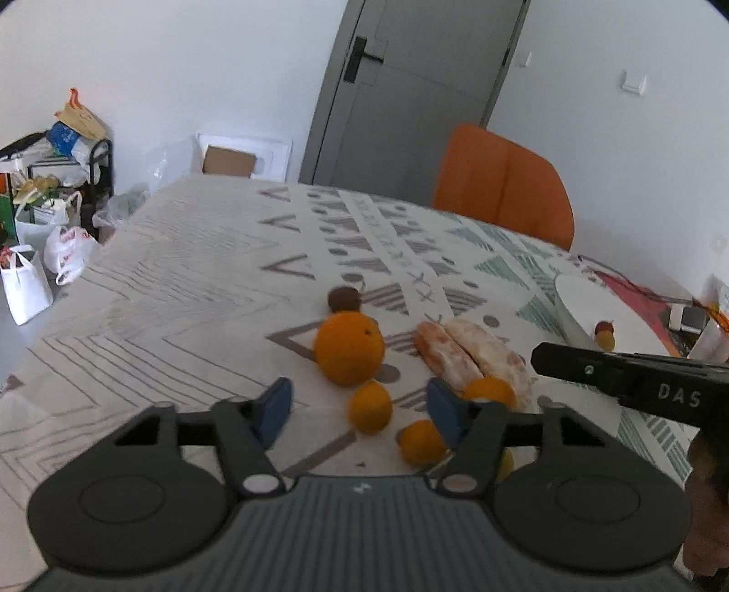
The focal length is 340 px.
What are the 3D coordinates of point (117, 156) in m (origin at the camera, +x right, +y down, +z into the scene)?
(-1.226, -0.742, 1.249)

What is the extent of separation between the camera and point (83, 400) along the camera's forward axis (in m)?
0.127

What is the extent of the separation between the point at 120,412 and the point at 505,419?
0.171 m

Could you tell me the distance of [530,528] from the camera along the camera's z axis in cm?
4.4

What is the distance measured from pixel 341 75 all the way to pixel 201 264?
1467 mm

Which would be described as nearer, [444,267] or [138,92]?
[444,267]

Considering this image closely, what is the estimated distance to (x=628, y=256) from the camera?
0.839 m

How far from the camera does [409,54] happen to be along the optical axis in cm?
127.9

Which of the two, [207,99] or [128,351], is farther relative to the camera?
[207,99]

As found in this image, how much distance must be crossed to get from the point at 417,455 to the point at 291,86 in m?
1.602

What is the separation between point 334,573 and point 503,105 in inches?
75.01

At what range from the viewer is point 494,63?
135.0cm

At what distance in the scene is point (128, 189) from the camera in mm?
1363

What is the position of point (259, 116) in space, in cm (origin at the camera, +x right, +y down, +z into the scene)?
(-47.9, -87.6, 135.0)

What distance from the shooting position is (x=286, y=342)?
206 millimetres

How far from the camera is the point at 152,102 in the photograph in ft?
3.775

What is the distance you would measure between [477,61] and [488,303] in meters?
1.671

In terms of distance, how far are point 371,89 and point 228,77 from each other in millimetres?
673

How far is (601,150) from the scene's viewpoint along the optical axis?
913 mm

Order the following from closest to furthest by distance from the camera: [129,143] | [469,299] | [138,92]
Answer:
[469,299] → [138,92] → [129,143]

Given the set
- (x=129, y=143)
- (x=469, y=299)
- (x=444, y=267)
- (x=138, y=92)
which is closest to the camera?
(x=469, y=299)

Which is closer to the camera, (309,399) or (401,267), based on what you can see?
(309,399)

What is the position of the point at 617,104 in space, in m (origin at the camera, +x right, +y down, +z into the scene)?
(0.925, -0.726, 0.801)
